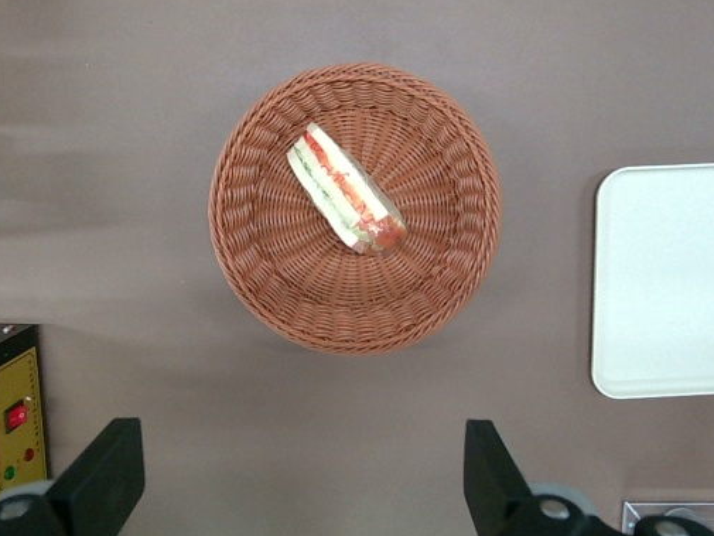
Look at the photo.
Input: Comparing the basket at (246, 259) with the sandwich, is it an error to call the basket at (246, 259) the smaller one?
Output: yes
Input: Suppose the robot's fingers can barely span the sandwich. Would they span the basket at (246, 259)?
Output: no
